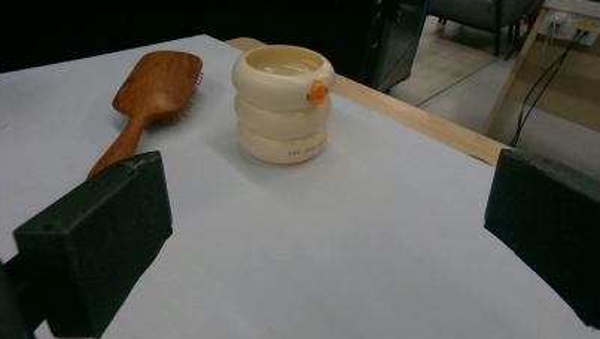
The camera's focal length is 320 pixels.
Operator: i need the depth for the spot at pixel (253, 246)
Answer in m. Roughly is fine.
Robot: 0.27m
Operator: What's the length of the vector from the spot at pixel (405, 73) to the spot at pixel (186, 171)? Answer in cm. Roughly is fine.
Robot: 200cm
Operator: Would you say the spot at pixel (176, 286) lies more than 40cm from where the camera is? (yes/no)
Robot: No
